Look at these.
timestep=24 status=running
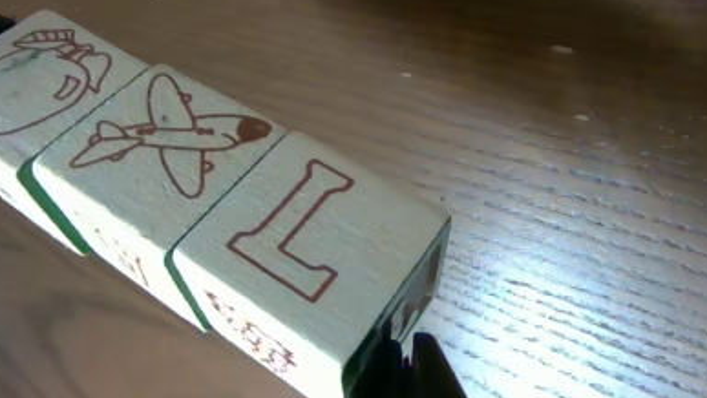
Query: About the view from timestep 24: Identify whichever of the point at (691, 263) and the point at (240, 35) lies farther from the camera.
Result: The point at (240, 35)
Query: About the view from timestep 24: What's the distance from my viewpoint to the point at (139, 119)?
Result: 0.100 meters
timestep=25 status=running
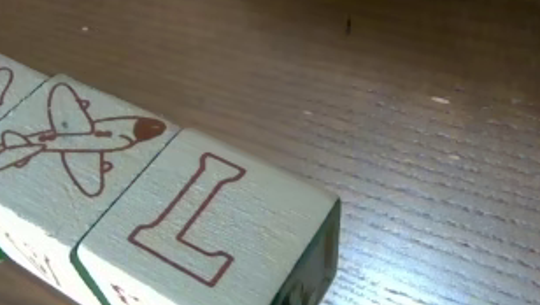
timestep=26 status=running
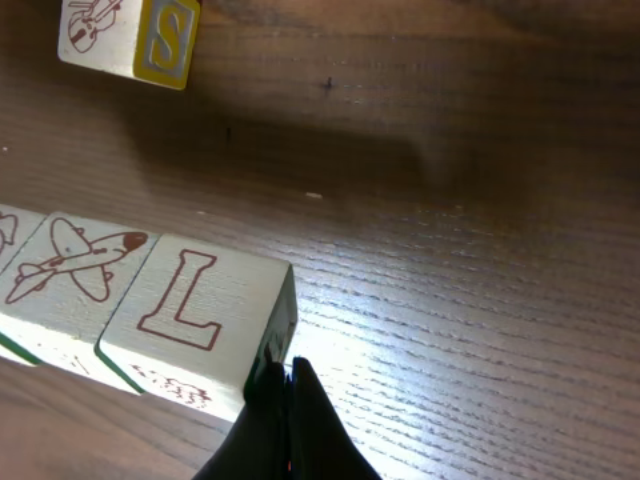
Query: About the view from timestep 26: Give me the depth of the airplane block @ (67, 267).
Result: 0.088 meters
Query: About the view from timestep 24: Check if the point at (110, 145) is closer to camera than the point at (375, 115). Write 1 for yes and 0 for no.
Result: 1
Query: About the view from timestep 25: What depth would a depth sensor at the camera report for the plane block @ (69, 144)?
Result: 0.099 meters
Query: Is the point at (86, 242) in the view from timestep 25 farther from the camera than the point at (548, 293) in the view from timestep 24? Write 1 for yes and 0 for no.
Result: 0
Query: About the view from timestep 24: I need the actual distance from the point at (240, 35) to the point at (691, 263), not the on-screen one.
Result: 0.150 meters
